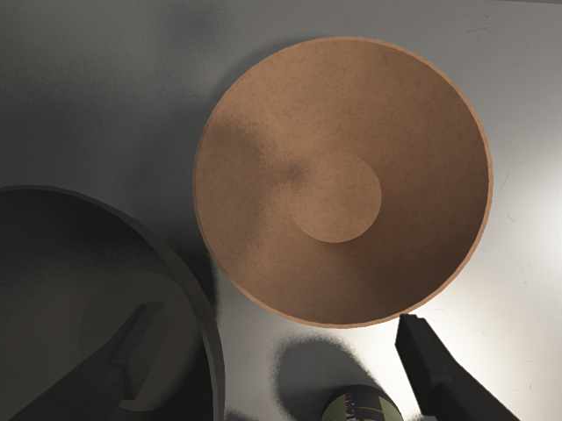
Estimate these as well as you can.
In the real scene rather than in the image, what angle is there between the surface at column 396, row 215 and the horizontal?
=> around 58°
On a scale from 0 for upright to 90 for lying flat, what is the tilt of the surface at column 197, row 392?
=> around 32°
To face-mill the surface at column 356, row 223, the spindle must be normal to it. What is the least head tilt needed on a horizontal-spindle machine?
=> around 90°
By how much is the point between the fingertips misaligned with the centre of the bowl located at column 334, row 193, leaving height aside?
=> around 7.0 cm
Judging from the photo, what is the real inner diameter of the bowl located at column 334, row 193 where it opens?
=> around 18.1 cm
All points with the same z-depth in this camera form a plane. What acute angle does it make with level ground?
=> around 11°
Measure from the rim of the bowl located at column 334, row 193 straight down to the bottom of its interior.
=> around 8.8 cm
